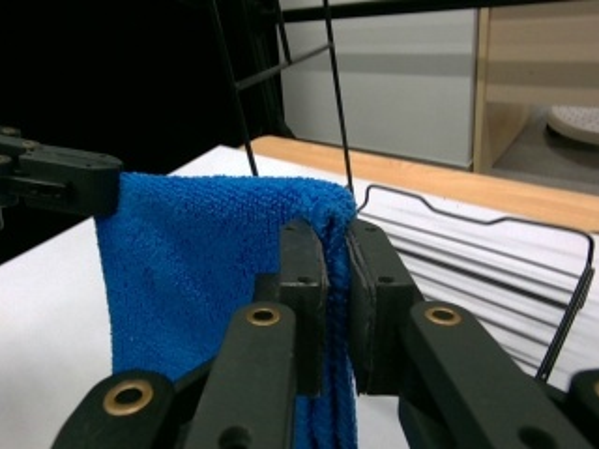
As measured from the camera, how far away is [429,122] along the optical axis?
1538 millimetres

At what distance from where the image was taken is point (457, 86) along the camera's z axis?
1404 millimetres

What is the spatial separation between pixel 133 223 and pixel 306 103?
70.26 inches

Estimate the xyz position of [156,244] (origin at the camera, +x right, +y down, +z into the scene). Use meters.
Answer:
(-0.060, 0.008, 0.169)

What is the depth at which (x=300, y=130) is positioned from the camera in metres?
1.98

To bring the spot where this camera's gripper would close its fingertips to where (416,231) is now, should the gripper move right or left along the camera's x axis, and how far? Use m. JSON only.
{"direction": "right", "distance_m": 0.111}

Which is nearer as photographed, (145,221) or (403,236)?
(145,221)

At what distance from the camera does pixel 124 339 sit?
0.627 feet

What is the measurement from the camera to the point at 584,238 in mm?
359

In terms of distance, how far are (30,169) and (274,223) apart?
4.77 inches

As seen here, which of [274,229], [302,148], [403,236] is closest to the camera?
[274,229]

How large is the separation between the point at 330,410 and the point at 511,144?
1939 millimetres

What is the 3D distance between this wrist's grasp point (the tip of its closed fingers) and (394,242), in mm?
304

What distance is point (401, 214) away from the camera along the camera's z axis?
0.44 meters

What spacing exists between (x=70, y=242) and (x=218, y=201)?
1.569ft

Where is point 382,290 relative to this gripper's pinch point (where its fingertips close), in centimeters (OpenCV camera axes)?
(0.9, 0.6, -3.8)

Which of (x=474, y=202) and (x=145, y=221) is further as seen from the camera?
(x=474, y=202)

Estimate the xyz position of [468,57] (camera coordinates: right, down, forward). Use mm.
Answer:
(552, -546, 1329)

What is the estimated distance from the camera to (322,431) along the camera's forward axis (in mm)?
88

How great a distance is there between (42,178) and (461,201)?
424mm

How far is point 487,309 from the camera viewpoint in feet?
1.03

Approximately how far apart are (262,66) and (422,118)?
64.1cm

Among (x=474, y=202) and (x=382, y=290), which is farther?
(x=474, y=202)

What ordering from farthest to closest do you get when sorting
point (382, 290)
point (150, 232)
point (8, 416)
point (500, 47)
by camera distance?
1. point (500, 47)
2. point (8, 416)
3. point (150, 232)
4. point (382, 290)

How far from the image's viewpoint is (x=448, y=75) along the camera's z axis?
1.41m

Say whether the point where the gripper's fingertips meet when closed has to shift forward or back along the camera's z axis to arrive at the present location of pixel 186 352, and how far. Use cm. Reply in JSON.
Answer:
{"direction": "forward", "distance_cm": 5.7}

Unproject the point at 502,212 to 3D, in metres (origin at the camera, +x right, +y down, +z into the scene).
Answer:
(0.204, -0.012, 0.411)
